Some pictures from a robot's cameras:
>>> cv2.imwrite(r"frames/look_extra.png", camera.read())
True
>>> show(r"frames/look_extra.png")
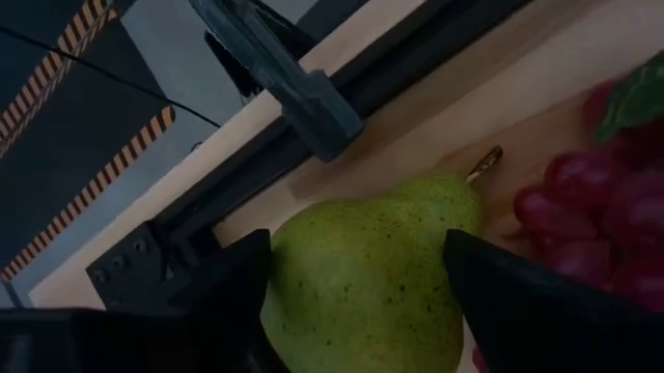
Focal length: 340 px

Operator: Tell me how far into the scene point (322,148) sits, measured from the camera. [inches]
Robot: around 5.1in
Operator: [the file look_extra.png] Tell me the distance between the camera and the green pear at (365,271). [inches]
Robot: around 3.7in
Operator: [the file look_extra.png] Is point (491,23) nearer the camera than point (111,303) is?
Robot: yes
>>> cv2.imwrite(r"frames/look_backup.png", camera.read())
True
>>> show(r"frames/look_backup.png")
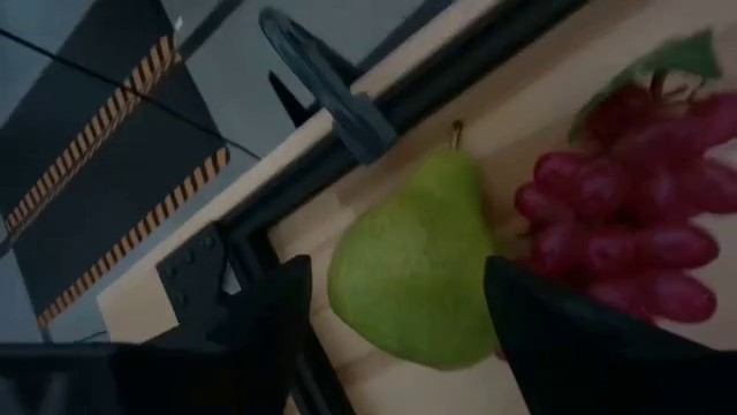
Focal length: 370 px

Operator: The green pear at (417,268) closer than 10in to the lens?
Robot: yes
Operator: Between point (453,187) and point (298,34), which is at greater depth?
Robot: point (298,34)
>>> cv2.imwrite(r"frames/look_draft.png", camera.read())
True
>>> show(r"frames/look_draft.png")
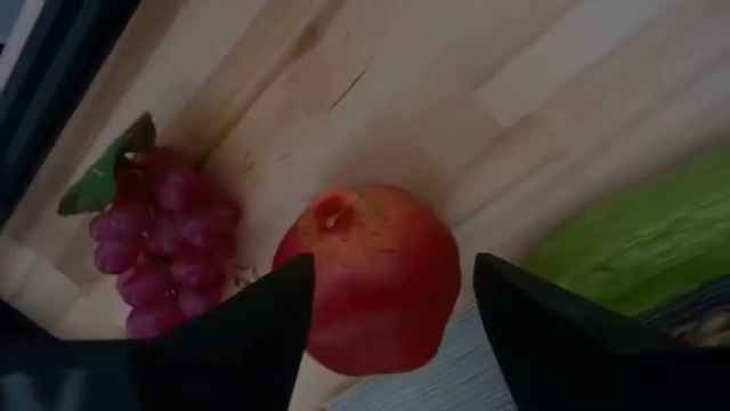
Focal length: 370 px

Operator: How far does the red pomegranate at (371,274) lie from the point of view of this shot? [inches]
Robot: around 4.6in
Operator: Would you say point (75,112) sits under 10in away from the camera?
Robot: yes
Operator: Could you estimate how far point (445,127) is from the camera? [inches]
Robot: around 6.7in
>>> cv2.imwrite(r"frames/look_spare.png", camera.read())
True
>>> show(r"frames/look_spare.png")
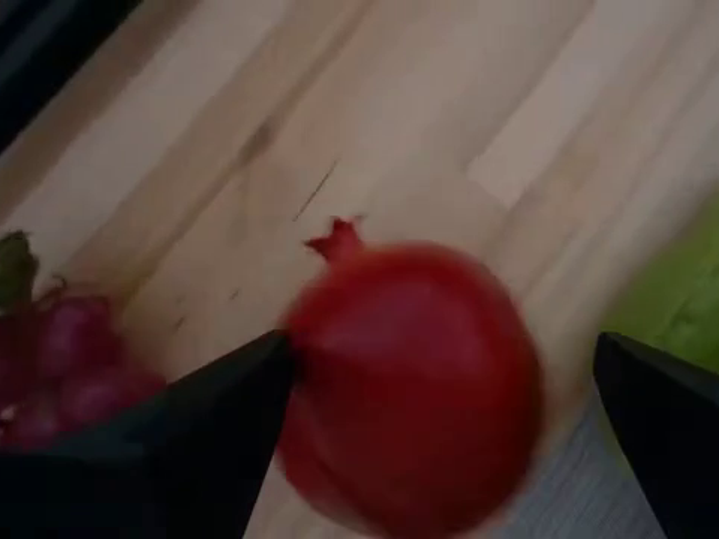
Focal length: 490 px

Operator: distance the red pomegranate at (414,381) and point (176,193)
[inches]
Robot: around 4.7in
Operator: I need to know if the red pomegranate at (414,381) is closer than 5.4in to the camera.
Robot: yes
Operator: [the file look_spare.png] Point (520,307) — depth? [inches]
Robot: around 7.0in
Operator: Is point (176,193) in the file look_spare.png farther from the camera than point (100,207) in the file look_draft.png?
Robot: yes
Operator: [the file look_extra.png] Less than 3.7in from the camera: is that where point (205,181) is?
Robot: no
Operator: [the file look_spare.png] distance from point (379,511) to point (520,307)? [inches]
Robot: around 3.9in
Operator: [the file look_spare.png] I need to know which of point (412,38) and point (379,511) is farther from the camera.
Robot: point (412,38)
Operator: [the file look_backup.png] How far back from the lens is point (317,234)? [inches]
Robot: around 8.9in
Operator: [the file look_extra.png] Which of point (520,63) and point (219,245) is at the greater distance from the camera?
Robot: point (219,245)
